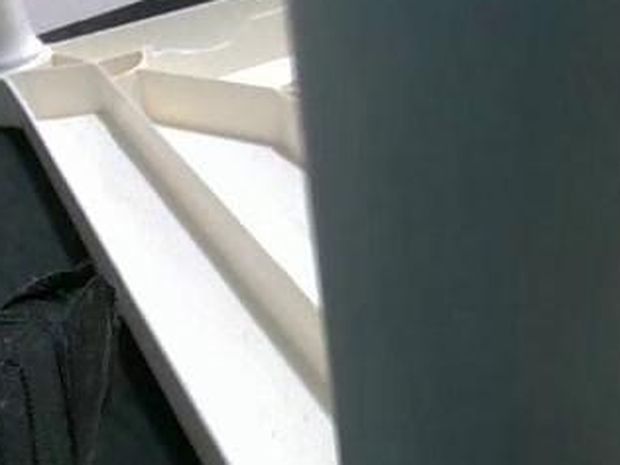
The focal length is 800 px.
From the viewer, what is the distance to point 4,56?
497 millimetres

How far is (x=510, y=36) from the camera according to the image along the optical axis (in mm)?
53

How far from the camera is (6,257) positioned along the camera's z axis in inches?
13.94

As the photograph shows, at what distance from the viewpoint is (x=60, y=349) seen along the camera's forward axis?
84 mm

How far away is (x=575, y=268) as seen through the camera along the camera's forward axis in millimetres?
60

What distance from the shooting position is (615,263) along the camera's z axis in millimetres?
59

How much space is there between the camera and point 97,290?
0.099m
